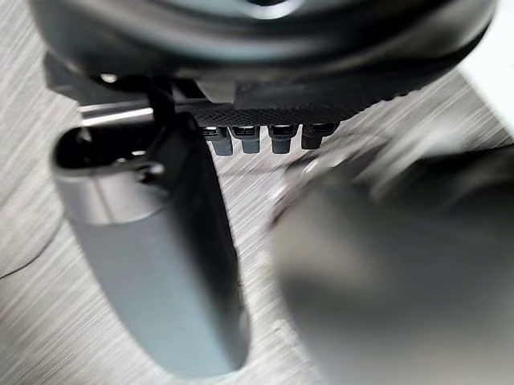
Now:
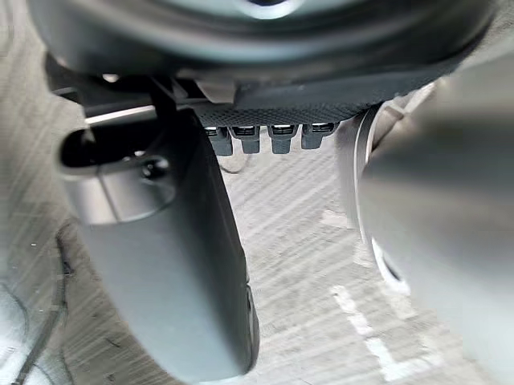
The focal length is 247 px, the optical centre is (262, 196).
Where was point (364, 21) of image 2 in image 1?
on the gripper
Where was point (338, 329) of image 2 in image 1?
[269, 373]
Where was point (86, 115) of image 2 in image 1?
on the gripper
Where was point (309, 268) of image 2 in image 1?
hidden
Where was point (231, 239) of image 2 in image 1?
on the gripper
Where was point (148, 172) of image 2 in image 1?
on the gripper
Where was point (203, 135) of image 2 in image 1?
on the gripper
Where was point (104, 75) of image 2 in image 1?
on the gripper
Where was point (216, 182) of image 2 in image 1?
on the gripper
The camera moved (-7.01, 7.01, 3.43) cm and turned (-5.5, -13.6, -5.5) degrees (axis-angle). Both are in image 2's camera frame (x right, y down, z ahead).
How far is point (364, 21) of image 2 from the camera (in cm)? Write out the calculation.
Match in image 1: it moves with the camera, so can't triangulate
Estimated depth ≈ 4.6 cm
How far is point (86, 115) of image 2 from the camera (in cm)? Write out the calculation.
Match in image 1: it moves with the camera, so can't triangulate
Estimated depth ≈ 5.4 cm
